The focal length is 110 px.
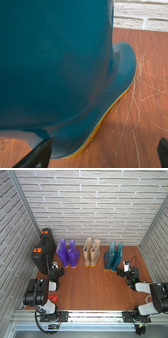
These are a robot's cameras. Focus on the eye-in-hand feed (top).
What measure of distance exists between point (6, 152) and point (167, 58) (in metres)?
0.345

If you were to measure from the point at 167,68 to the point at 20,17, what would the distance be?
26.2cm

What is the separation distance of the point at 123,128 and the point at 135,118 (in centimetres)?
2.6

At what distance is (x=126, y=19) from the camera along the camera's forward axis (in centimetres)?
35.3

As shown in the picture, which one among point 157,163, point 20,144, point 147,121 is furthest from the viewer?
point 20,144

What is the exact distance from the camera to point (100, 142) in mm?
158

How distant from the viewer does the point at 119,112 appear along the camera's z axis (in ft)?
0.575

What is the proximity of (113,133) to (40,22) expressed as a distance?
0.509ft

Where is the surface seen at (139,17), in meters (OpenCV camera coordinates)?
(0.188, -0.208, 0.333)

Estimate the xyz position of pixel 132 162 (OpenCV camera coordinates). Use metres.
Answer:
(0.064, 0.097, 0.135)

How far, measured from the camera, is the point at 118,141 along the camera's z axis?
15.2cm

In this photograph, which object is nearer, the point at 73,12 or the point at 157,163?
the point at 73,12

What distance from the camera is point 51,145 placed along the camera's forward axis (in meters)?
0.093

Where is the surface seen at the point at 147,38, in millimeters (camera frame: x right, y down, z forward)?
(183, -123, 284)

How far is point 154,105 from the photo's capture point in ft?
0.556

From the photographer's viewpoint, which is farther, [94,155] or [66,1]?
[94,155]

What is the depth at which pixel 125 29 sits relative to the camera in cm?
32.8

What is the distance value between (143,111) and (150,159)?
6.3cm

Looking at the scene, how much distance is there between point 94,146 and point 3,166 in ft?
0.403

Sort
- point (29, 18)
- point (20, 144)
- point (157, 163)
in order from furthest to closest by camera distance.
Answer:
1. point (20, 144)
2. point (157, 163)
3. point (29, 18)

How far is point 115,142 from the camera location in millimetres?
152

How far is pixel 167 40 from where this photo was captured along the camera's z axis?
0.870 ft

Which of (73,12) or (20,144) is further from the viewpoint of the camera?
(20,144)
